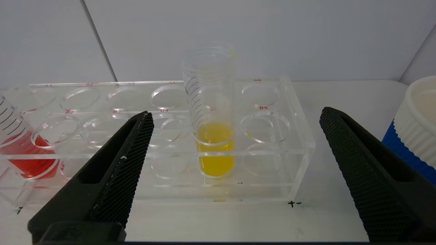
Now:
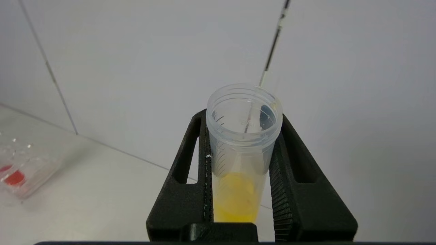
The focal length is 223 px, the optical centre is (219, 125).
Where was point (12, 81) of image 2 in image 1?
out of view
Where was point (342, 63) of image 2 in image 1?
out of view
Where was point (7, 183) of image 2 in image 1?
out of view
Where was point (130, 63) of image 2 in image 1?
out of view
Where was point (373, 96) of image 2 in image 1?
out of view
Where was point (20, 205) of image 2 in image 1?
out of view
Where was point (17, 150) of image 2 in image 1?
out of view
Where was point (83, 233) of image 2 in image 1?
out of view
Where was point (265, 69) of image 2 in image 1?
out of view
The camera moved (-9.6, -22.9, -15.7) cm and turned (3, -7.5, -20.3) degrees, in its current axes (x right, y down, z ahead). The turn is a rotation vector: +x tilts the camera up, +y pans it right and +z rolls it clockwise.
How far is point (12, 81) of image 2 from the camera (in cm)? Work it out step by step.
Match in image 1: out of view, so can't triangulate
Depth by eye ≈ 49.9 cm
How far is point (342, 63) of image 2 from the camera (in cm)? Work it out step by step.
Match in image 1: out of view, so can't triangulate
Depth by eye ≈ 25.2 cm
